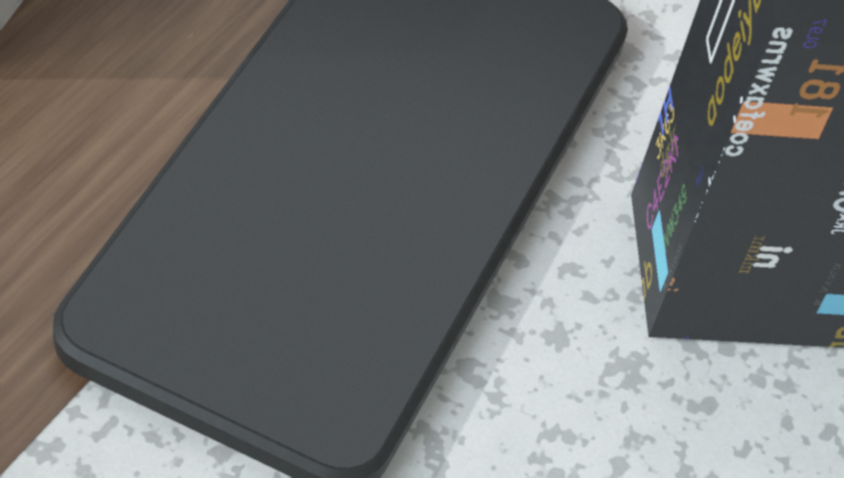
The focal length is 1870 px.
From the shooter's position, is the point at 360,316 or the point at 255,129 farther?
the point at 255,129

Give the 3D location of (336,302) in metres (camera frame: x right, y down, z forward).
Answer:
(-0.017, 0.013, 0.381)

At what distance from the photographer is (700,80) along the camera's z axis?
1.204ft

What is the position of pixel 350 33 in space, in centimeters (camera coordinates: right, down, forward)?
(-1.6, -4.7, 42.7)

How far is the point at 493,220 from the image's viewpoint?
0.399 metres

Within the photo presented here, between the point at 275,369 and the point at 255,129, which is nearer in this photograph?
the point at 275,369

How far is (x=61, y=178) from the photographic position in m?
0.401

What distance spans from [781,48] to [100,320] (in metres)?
0.143

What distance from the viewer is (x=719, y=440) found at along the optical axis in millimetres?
383

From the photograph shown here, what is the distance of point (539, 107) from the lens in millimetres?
421

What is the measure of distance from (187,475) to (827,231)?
0.440 feet

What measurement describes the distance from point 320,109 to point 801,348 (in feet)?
0.383

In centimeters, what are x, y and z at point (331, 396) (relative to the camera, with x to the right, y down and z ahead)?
(-1.8, 3.1, 36.7)

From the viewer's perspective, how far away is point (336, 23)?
0.429 metres

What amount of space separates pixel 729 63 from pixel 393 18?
0.108 metres

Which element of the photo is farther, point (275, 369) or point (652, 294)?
point (652, 294)

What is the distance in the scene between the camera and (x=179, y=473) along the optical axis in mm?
361

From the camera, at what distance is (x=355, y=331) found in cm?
37.7

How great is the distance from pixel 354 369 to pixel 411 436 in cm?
1.8

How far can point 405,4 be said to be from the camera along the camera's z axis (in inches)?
17.14
